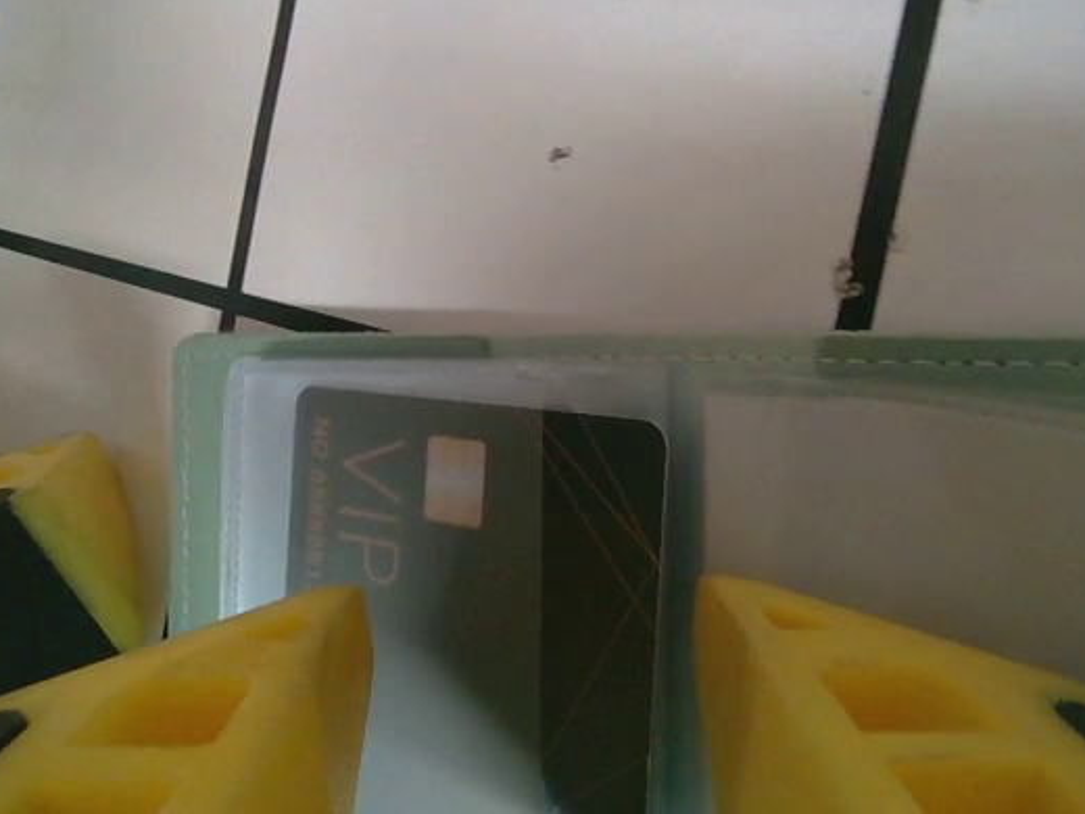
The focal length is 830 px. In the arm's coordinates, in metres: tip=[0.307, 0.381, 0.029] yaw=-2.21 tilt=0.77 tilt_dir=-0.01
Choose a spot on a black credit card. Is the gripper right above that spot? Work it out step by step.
Black credit card: at (533, 587)
Going straight down, the gripper lands at: (572, 607)
Error right in the image ~ -0.005 m
Error up in the image ~ 0.002 m
Image right, in the arm's axes = (cos(yaw), sin(yaw)) = (cos(-2.21), sin(-2.21)) = (-0.597, -0.803)
Image up, in the arm's axes = (-sin(yaw), cos(yaw)) = (0.803, -0.597)
Move = error right * image right + error up * image up = -0.005 * (-0.597, -0.803) + 0.002 * (0.803, -0.597) = (0.005, 0.003) m
New position = tip + move = (0.307, 0.381) + (0.005, 0.003) = (0.312, 0.384) m
Distance to move = sqrt(0.005**2 + 0.003**2) = 0.006 m
Lined up (within 0.02 m)? 0.006 < 0.02, so yes
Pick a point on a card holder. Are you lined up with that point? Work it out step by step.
Card holder: at (929, 382)
Going straight down, the gripper lands at: (572, 607)
Error right in the image ~ 0.042 m
Error up in the image ~ 0.026 m
Image right, in the arm's axes = (cos(yaw), sin(yaw)) = (cos(-2.21), sin(-2.21)) = (-0.597, -0.803)
Image up, in the arm's axes = (-sin(yaw), cos(yaw)) = (0.803, -0.597)
Move = error right * image right + error up * image up = 0.042 * (-0.597, -0.803) + 0.026 * (0.803, -0.597) = (-0.004, -0.049) m
New position = tip + move = (0.307, 0.381) + (-0.004, -0.049) = (0.303, 0.332) m
Distance to move = sqrt((-0.004)**2 + (-0.049)**2) = 0.049 m
Lined up (within 0.02 m)? 0.049 >= 0.02, so no
